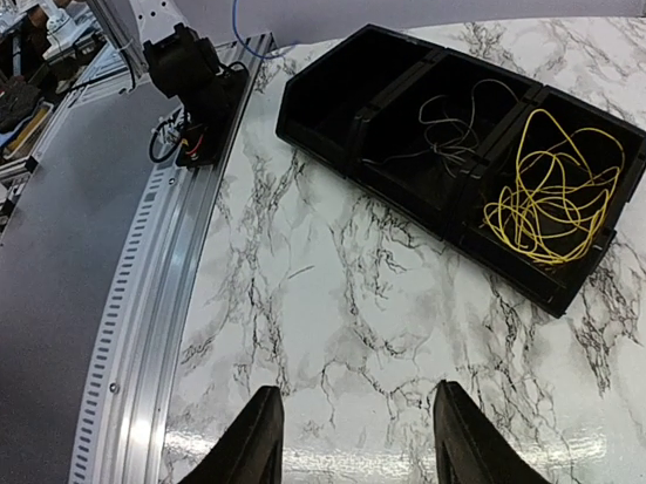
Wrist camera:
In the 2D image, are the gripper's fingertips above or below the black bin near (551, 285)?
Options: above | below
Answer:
below
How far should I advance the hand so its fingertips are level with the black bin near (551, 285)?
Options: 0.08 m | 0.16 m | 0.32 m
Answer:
0.16 m
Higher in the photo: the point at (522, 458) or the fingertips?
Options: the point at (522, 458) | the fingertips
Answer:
the fingertips
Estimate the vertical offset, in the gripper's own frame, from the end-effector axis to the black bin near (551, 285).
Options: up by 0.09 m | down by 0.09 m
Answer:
down by 0.09 m
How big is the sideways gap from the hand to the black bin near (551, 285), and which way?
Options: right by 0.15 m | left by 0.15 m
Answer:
right by 0.15 m
